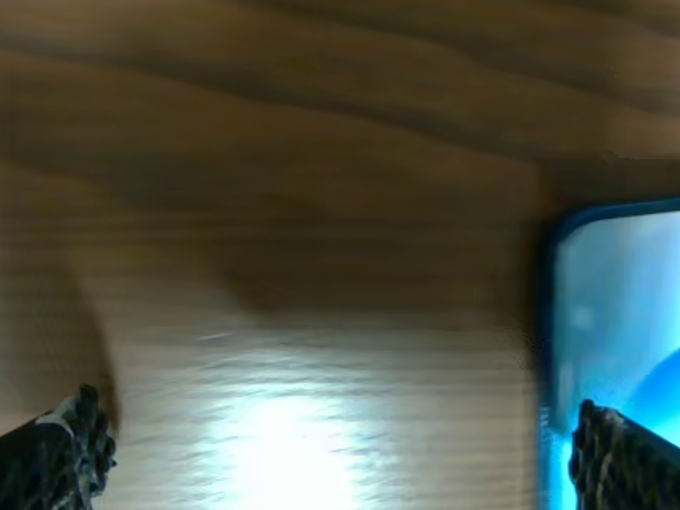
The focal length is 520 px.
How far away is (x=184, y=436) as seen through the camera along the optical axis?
0.105 meters

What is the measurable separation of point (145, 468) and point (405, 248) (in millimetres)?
69

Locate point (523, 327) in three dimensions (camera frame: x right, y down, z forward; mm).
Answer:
(37, 15, 106)

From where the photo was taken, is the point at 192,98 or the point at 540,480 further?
the point at 540,480

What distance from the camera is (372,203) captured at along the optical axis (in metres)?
0.097

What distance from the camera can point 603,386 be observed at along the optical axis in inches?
4.07

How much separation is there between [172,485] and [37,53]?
0.085 m

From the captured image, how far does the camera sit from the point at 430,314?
0.104 m

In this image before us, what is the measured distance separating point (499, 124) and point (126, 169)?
2.65 inches

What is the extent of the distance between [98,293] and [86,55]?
0.136 ft

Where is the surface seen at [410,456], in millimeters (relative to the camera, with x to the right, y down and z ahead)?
(15, 43, 111)

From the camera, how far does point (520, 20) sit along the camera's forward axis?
0.091m

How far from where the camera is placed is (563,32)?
9.3cm

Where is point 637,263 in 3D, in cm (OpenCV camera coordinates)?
(5.6, 0.1, 9.7)

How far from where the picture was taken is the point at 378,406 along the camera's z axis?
10.8cm

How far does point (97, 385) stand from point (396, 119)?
0.075 meters

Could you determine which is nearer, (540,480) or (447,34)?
(447,34)

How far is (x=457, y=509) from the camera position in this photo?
0.381 ft

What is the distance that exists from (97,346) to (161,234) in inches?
1.00

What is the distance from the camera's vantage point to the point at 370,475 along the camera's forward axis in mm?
111
